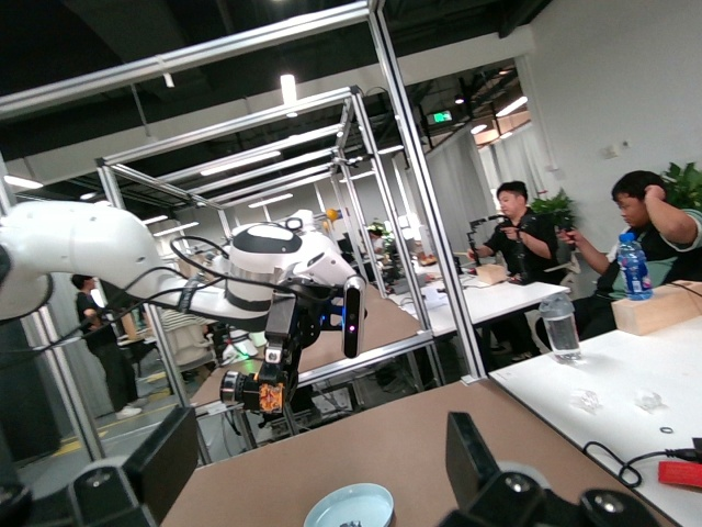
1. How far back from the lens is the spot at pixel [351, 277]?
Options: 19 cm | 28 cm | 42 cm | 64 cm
64 cm
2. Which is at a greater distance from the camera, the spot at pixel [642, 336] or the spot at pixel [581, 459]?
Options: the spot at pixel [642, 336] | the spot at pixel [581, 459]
the spot at pixel [642, 336]
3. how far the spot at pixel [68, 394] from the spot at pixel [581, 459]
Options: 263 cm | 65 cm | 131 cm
131 cm
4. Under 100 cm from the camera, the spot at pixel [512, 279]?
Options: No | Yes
No
